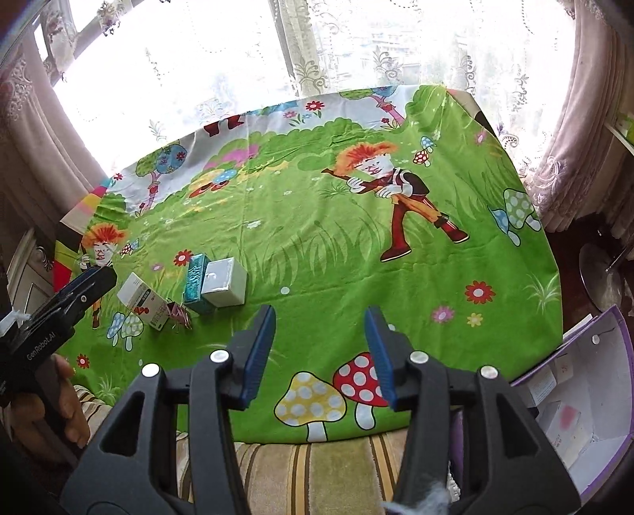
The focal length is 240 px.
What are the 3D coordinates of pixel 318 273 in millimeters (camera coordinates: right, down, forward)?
(-3, 30, 276)

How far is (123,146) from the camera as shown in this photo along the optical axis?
0.500 m

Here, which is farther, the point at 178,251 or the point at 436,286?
the point at 178,251

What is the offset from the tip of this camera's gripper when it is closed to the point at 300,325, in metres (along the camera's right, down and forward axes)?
(-0.022, 0.044, 0.112)

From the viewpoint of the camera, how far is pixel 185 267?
1.059ft

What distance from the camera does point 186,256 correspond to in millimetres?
338

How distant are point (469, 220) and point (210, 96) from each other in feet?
2.071

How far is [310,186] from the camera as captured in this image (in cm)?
37.6

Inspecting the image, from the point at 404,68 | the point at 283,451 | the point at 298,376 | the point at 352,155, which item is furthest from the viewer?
the point at 404,68

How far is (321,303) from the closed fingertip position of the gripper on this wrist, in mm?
125

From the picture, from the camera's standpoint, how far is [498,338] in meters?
0.183

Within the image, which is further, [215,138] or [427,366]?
[215,138]

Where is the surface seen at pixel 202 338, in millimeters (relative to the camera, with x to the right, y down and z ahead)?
(-139, 108, 249)

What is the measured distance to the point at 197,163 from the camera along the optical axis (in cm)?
52.4

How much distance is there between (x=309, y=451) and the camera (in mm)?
154

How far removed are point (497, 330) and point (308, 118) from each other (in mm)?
531

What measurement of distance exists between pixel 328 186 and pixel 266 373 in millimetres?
276

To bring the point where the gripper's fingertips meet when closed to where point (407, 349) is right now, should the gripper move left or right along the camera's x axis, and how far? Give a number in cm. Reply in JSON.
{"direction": "right", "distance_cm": 3.1}

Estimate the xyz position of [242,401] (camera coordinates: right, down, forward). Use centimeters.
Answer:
(-2.5, 4.9, 6.2)

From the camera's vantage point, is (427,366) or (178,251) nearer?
(427,366)

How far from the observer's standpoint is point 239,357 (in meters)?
0.077

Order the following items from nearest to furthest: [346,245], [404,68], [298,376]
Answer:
[298,376]
[346,245]
[404,68]

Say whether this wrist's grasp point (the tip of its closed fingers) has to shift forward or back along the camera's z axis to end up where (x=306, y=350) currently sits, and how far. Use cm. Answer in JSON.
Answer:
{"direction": "forward", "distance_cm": 9.4}

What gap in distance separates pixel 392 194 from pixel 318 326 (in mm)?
206

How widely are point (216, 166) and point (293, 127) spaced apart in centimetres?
19.5

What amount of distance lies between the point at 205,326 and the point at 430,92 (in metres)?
0.518

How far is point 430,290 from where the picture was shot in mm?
234
